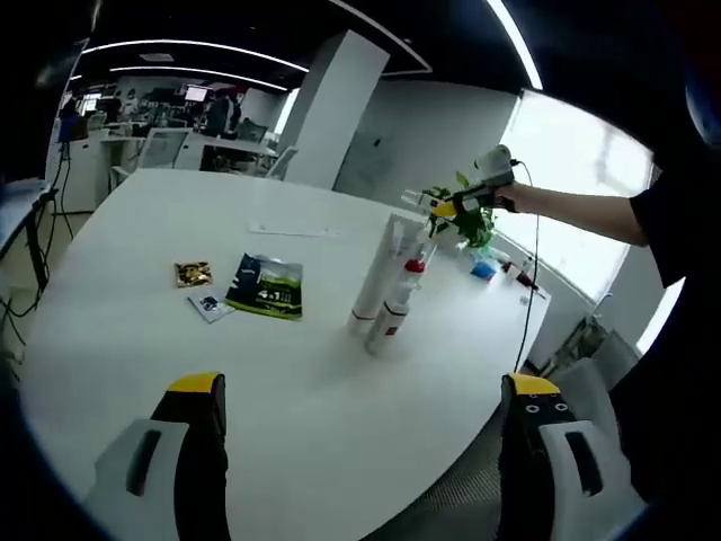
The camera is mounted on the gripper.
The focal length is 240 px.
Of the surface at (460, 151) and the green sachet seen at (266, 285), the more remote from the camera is the surface at (460, 151).
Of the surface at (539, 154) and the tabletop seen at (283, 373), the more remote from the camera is the surface at (539, 154).
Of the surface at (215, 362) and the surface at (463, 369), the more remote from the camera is the surface at (463, 369).
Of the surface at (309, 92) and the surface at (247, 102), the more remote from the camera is the surface at (247, 102).
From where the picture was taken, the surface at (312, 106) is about 2.34 meters away.
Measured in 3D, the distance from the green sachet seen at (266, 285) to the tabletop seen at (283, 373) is 0.17 meters.
